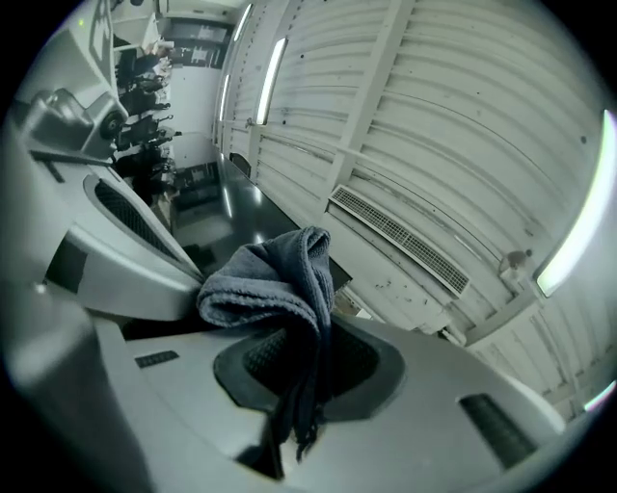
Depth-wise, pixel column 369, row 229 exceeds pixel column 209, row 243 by 3 ft.
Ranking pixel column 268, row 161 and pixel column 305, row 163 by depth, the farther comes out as pixel column 268, row 161.
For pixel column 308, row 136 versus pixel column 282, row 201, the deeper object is pixel column 282, row 201.
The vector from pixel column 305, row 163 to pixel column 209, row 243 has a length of 6 ft.
